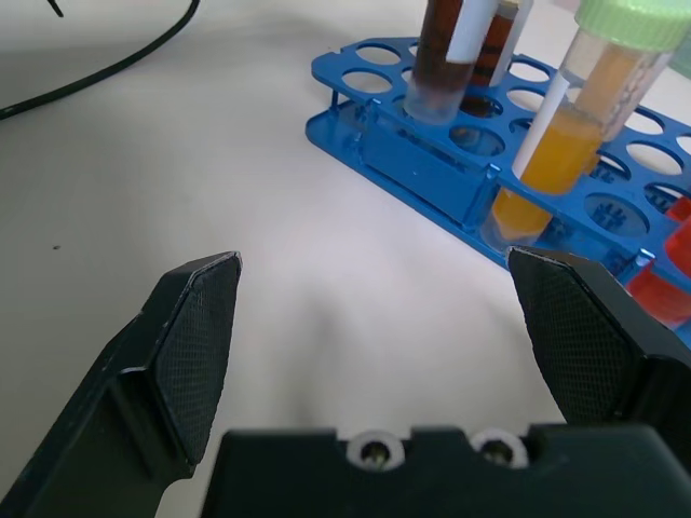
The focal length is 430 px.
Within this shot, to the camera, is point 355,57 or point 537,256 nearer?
point 537,256

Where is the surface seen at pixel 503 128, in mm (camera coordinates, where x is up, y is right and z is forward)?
(64, 82, 213)

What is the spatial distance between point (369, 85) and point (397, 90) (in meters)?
0.025

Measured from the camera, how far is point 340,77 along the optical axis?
225mm

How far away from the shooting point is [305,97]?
0.935 feet

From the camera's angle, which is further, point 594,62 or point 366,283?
point 366,283

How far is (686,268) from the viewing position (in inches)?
6.36

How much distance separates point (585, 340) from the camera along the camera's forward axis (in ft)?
0.236

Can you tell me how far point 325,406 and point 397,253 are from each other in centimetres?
8.5

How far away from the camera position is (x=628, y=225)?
0.182 meters

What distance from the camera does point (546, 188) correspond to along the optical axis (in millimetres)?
182

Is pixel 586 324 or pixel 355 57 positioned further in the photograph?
pixel 355 57

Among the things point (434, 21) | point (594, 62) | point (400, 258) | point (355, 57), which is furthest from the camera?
point (355, 57)

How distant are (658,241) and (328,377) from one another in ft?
0.473

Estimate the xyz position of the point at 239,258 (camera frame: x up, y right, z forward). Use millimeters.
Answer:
(0, -25, 105)

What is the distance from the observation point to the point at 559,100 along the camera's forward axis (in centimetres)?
15.9

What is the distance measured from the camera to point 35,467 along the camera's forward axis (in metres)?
0.050

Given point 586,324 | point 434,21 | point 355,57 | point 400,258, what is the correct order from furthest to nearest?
point 355,57 > point 400,258 > point 434,21 > point 586,324

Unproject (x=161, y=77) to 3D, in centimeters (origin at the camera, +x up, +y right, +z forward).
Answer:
(11.8, -11.7, 27.7)

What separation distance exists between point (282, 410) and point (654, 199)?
0.657 feet

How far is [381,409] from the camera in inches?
6.04

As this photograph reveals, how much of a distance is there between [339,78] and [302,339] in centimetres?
14.0

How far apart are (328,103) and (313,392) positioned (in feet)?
0.659
